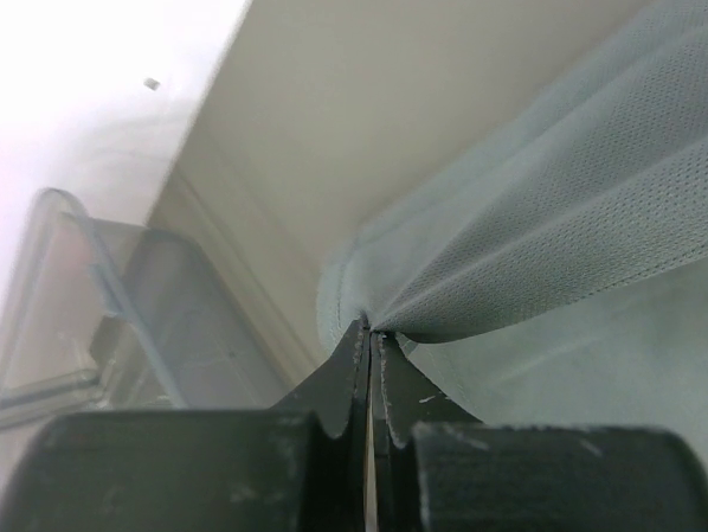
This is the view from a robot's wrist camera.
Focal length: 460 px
In camera coordinates, the point at <59, 453> has a depth of 3.3 centimetres.
The camera sees the point at <18, 316> at a depth of 37.5 centimetres.
Seen from the camera, the point at <133, 132> lies at a depth of 31.4 centimetres.
The distance from the camera to the point at <383, 523> is 6.7 centimetres.
The depth of the point at <326, 386> is 9.1 centimetres.
The point at <387, 320> has a depth from the camera of 13.7 centimetres.
Taking depth into account, the point at <383, 523> and the point at <326, 386> are 3.0 centimetres apart.
